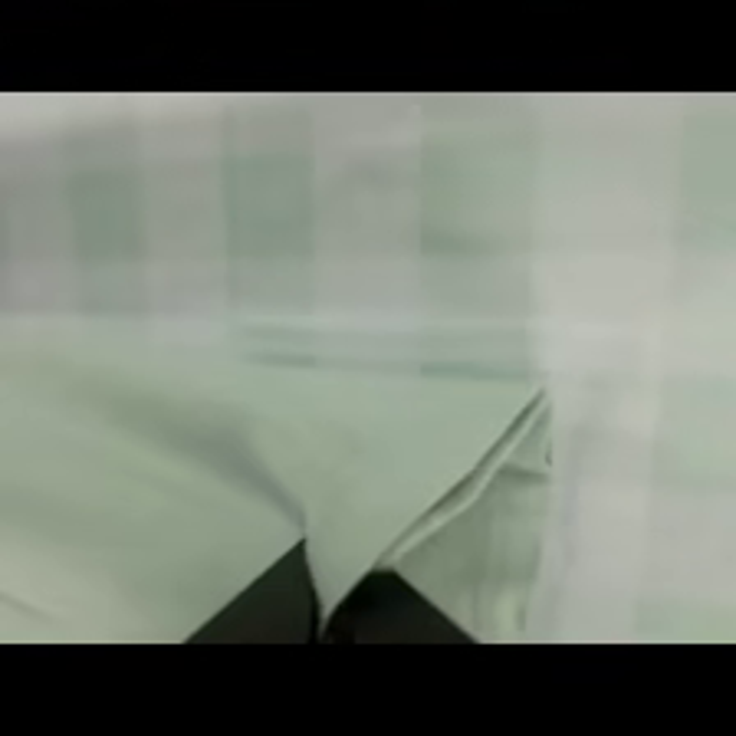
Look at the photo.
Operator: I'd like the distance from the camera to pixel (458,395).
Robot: About 26.5 centimeters
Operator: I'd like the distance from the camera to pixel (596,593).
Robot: About 26.1 centimeters
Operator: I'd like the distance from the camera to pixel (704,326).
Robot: About 22.4 centimeters
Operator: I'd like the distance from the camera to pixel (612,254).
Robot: About 22.9 centimeters
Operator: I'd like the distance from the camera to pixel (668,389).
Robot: About 23.5 centimeters
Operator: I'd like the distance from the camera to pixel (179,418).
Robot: About 30.4 centimeters
